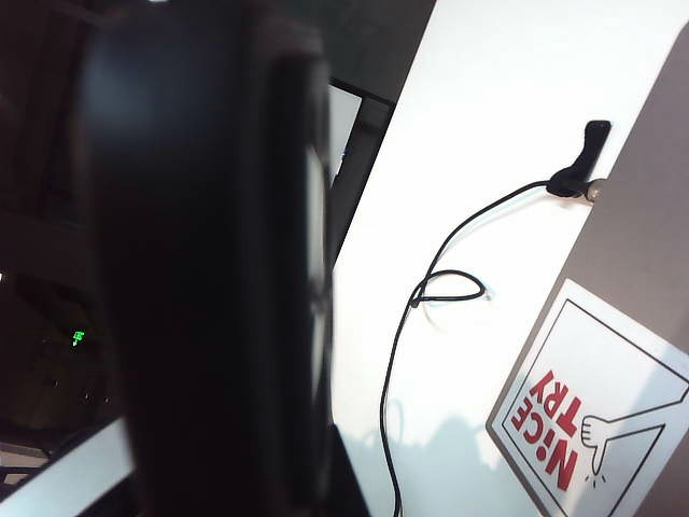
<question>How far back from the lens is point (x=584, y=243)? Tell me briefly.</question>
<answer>Point (x=584, y=243) is at a depth of 24.4 cm.</answer>
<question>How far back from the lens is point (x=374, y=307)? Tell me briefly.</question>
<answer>Point (x=374, y=307) is at a depth of 56.9 cm.</answer>
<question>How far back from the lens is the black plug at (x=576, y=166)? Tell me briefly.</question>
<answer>The black plug at (x=576, y=166) is at a depth of 28.9 cm.</answer>
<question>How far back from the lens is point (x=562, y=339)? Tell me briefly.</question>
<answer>Point (x=562, y=339) is at a depth of 23.9 cm.</answer>
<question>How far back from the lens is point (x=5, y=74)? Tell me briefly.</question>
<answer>Point (x=5, y=74) is at a depth of 350.2 cm.</answer>
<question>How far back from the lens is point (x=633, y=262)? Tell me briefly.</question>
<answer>Point (x=633, y=262) is at a depth of 21.2 cm.</answer>
